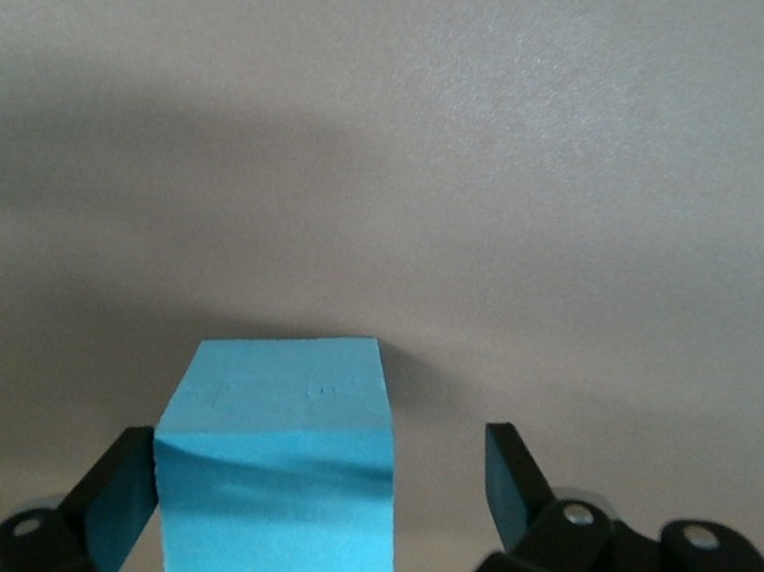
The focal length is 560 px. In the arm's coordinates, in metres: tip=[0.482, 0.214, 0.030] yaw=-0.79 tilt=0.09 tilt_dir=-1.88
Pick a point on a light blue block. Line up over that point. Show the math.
Light blue block: pixel (274, 441)
Going straight down, the gripper lands at: (322, 431)
Offset right in the picture: about -0.012 m
Offset up in the picture: about 0.011 m
Picture right, in the arm's axes = (cos(yaw), sin(yaw)) = (cos(-0.79), sin(-0.79)) = (0.704, -0.710)
Picture up, in the arm's axes = (-sin(yaw), cos(yaw)) = (0.710, 0.704)
Move = offset right * picture right + offset up * picture up = -0.012 * (0.704, -0.710) + 0.011 * (0.710, 0.704) = (-0.001, 0.016) m
Target = tip + move = (0.482, 0.214) + (-0.001, 0.016) = (0.481, 0.230) m
Length of the move = sqrt((-0.001)^2 + 0.016^2) = 0.016 m
Already lined up (within 0.02 m)? 0.016 < 0.02, so yes
